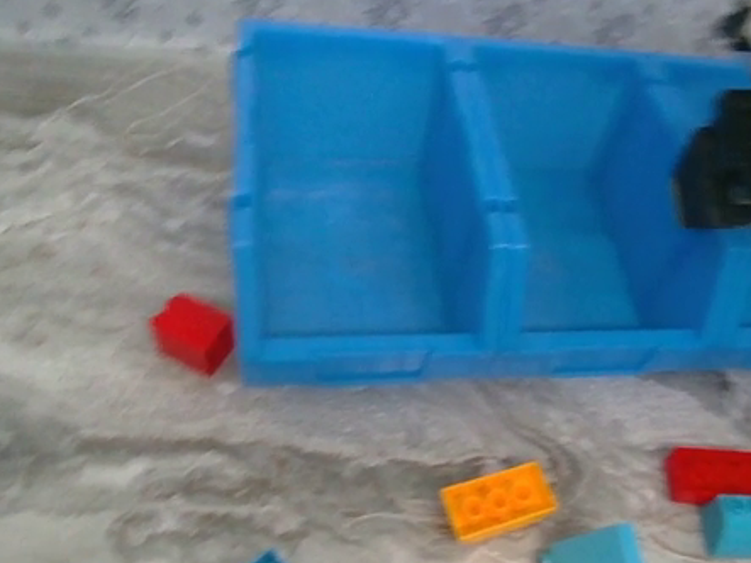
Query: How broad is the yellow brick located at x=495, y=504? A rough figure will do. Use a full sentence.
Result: A gripper closing on the yellow brick located at x=495, y=504 needs an opening of about 3 cm.
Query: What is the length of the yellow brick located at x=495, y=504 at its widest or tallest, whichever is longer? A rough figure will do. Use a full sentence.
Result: Lengthwise, the yellow brick located at x=495, y=504 comes in at around 6 cm.
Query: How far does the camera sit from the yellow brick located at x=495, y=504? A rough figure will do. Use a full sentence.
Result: Looking through the camera, the yellow brick located at x=495, y=504 is about 39 cm away.
